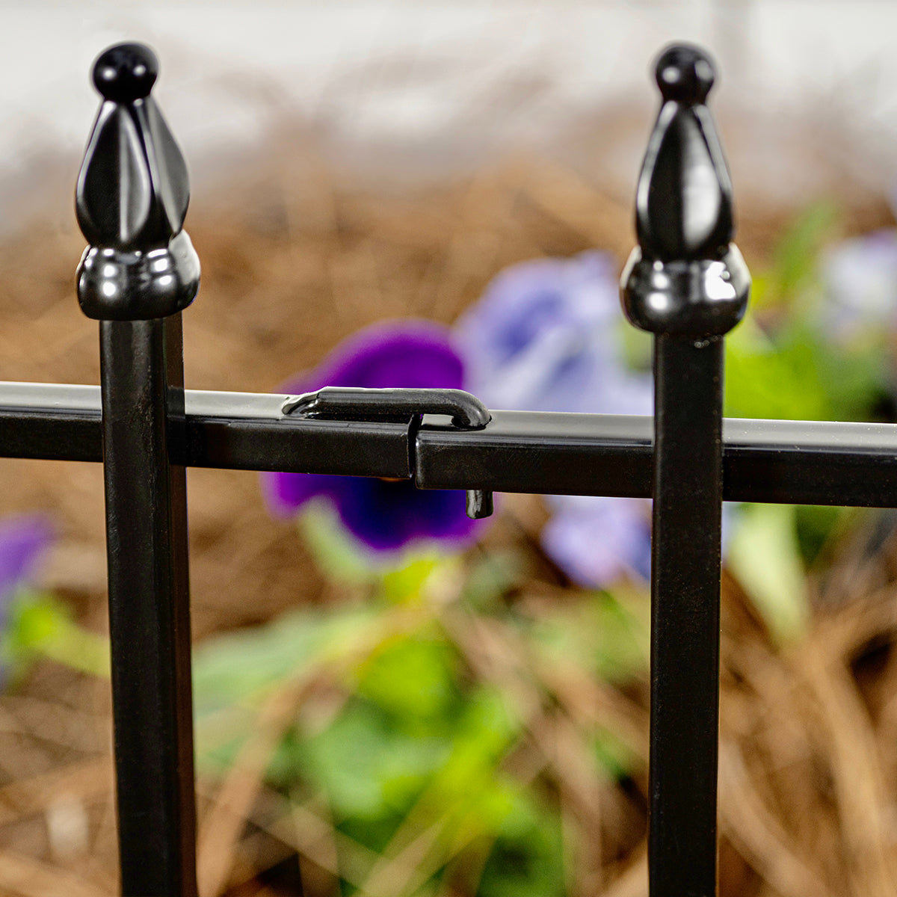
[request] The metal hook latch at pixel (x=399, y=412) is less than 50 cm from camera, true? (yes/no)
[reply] Yes.
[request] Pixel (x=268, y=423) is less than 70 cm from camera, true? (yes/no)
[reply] Yes.
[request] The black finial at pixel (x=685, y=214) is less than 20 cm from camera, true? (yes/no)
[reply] No.
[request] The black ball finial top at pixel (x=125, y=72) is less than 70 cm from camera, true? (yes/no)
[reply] Yes.
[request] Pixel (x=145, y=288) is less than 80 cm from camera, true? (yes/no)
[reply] Yes.
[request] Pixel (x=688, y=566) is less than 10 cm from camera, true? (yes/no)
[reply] No.
